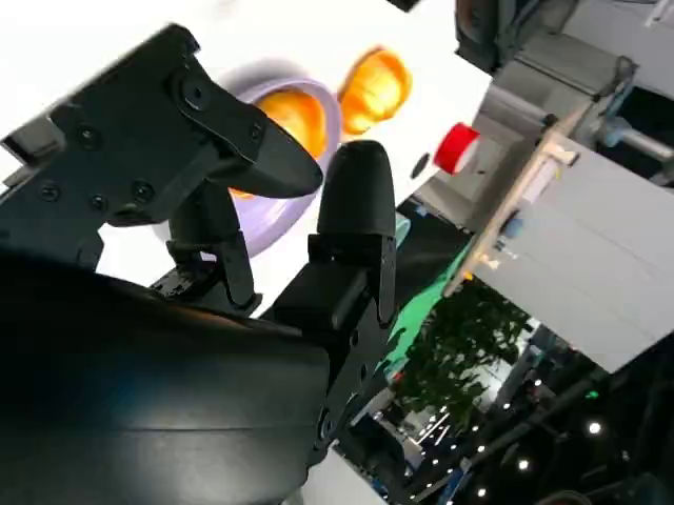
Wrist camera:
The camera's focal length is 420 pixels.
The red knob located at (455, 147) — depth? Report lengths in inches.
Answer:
Estimated at 30.2 in.
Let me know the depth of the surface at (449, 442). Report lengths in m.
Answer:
Roughly 4.619 m from the viewpoint.
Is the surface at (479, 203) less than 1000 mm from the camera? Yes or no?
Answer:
No.
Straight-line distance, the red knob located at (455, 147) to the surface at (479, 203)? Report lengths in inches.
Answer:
Just about 56.8 in.
